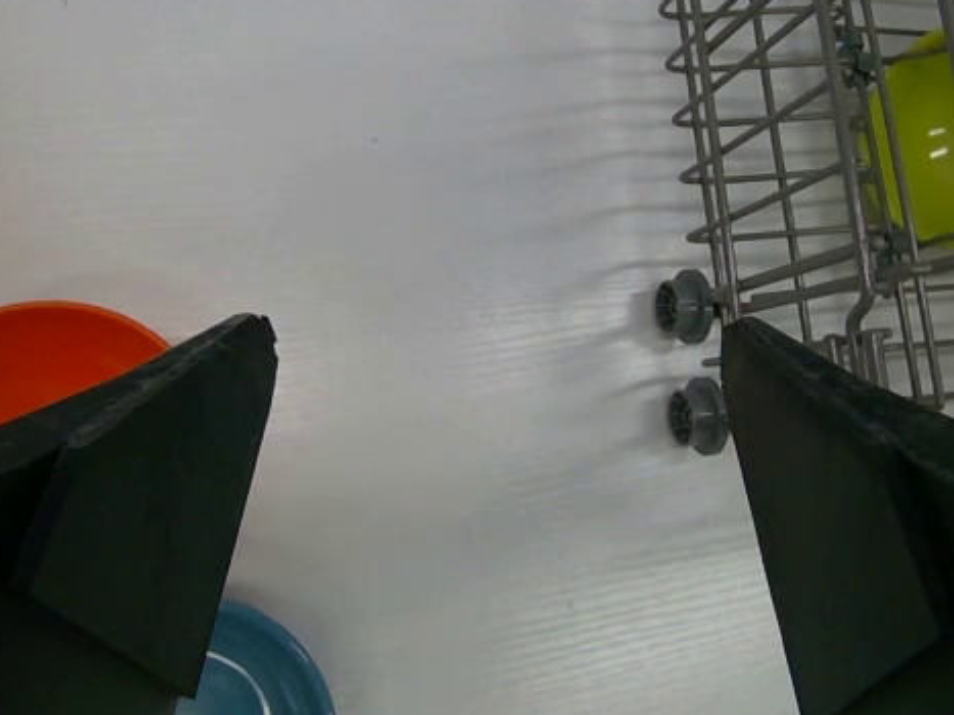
With respect to the fingers, the red-orange bowl @ [9, 360] is located on the left.
From the end effector fingertips to the blue bowl @ [260, 677] it is 235 mm.
Measured along the approach axis, the fingertips are short of the red-orange bowl @ [9, 360] by 68 mm.
